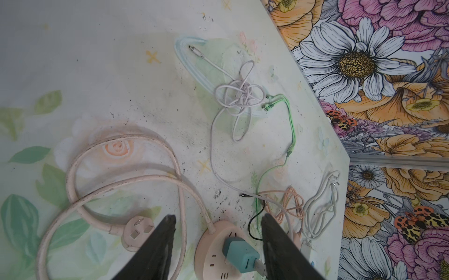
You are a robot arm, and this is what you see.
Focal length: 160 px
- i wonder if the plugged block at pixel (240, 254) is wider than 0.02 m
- yes
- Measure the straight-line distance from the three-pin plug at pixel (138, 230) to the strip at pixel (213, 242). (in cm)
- Around 12.1 cm, point to point.
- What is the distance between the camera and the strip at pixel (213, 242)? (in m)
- It's 0.256 m away.
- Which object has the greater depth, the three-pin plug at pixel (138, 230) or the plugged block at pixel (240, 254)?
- the plugged block
